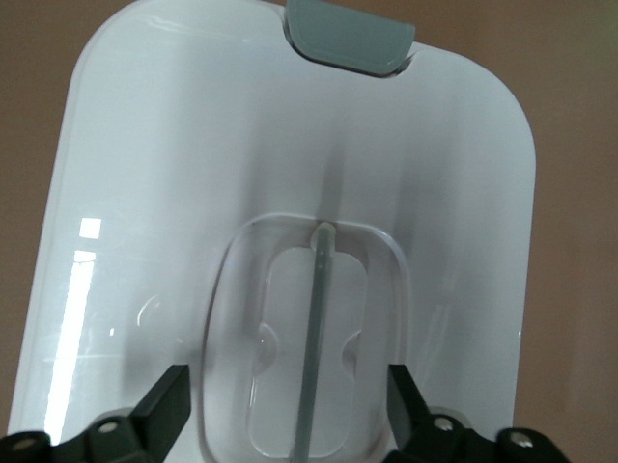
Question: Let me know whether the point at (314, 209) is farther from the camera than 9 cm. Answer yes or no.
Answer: yes

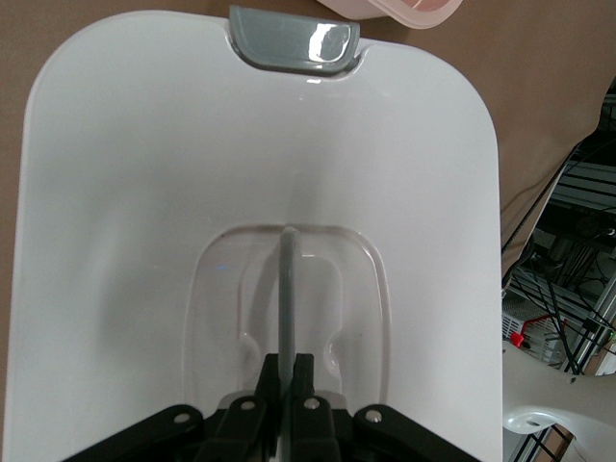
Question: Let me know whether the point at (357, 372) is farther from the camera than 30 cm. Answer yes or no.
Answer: no

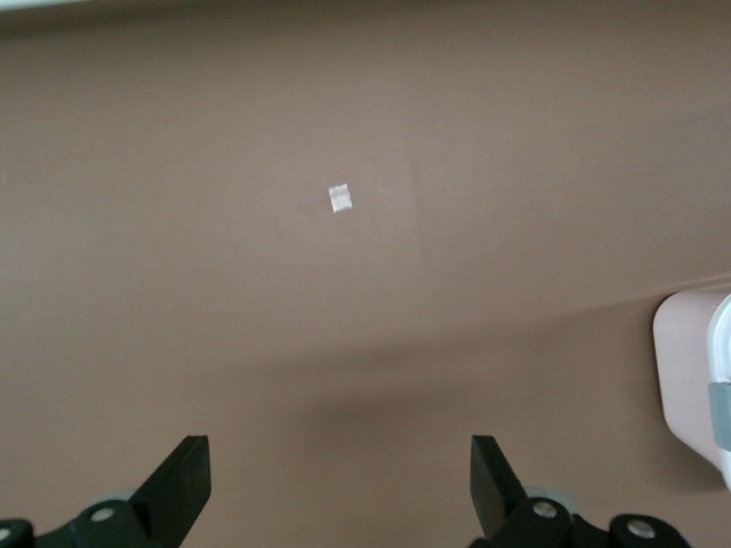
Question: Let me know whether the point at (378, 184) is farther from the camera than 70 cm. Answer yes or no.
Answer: no

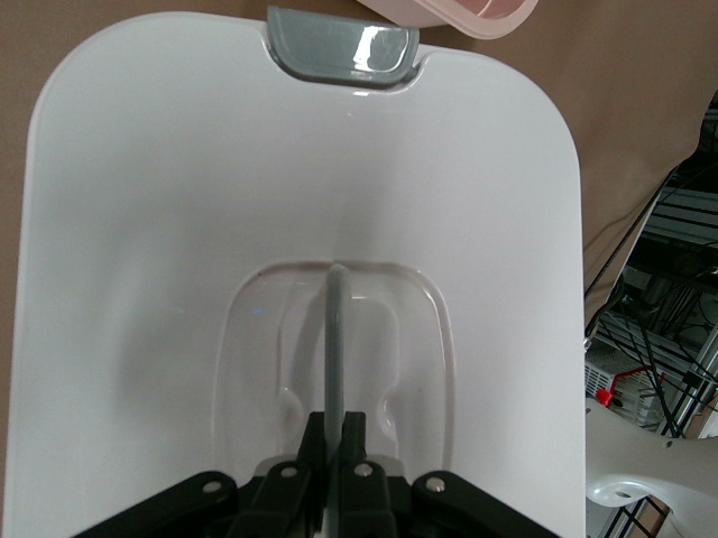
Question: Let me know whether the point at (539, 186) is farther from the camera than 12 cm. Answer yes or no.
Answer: yes

